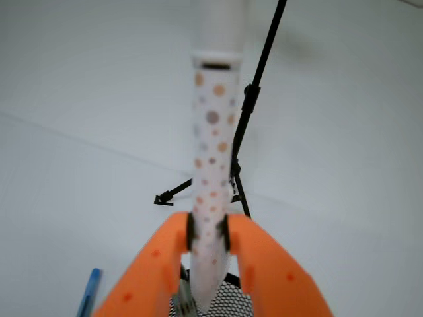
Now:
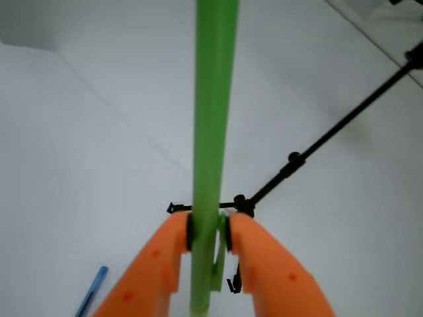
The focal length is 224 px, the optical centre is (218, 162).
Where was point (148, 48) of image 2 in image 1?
[71, 61]
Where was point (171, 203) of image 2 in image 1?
[157, 196]
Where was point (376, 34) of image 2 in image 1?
out of view
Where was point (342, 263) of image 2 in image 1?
[350, 183]
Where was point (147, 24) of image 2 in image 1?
[60, 39]
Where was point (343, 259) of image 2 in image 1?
[350, 179]
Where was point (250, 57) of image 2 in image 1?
[169, 22]
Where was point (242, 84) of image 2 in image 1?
[174, 52]
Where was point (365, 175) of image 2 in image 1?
[329, 85]
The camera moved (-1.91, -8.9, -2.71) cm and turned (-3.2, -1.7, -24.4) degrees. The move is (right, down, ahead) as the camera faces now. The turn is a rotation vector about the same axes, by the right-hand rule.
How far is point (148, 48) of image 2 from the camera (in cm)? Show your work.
In image 1: (71, 61)
Lens distortion: small
Corrected for the turn = (71, 61) rotated by (3.2, 1.7, 24.4) degrees = (133, -4)
Disparity in y = -4 - 48 = -52 px
Pixels from centre = -4 - 162 = -166 px
Depth = (focal length * move down - pixels from centre * move ahead) / disparity = (224 * (-8.9) - (-166) * (-2.71)) / (-52) = (-1993.6 - 449.86) / (-52) = -2443.46 / (-52) = 47.0 cm
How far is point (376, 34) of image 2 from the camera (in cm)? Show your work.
In image 1: out of view, so can't triangulate
Depth by eye: about 35.7 cm
